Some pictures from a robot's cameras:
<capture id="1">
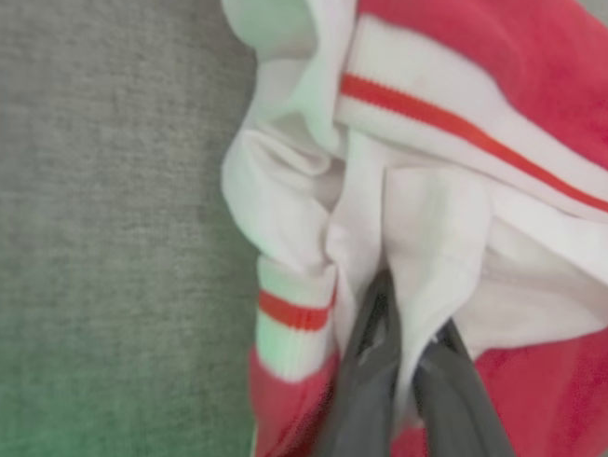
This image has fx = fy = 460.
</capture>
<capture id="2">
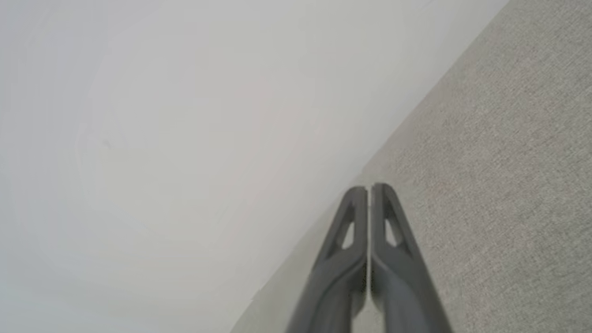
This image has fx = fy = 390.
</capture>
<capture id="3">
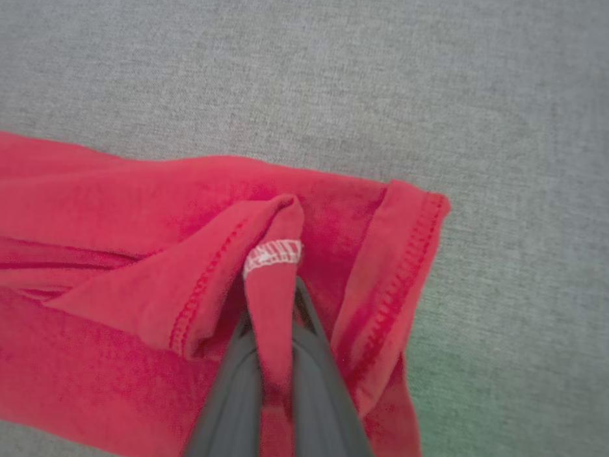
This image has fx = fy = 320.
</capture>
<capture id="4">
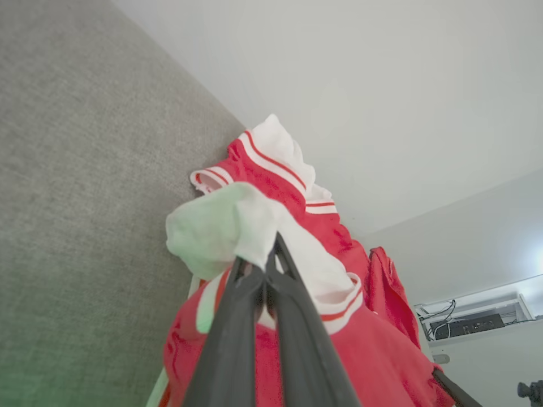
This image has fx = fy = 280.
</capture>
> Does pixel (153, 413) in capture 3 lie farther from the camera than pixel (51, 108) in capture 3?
no
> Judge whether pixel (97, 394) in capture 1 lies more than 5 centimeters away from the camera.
yes
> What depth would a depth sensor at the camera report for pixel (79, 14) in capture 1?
about 10.4 centimeters
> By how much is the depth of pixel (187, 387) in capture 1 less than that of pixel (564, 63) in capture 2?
12.7 centimeters
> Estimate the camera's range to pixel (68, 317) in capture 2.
about 92.9 centimeters
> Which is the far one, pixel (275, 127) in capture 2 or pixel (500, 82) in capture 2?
pixel (275, 127) in capture 2
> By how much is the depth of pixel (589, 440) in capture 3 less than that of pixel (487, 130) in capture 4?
42.5 centimeters
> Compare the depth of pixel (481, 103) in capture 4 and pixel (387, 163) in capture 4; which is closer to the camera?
pixel (481, 103) in capture 4
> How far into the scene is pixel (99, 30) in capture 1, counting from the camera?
about 10.5 centimeters
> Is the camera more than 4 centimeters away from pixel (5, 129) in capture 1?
yes
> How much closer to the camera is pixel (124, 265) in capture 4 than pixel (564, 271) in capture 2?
3.5 centimeters
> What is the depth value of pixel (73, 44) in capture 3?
about 15.5 centimeters
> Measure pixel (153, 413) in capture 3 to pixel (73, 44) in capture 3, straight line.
about 18.3 centimeters
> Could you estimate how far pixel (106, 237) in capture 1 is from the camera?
about 9.6 centimeters
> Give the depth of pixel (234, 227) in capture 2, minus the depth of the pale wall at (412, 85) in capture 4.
31.0 centimeters
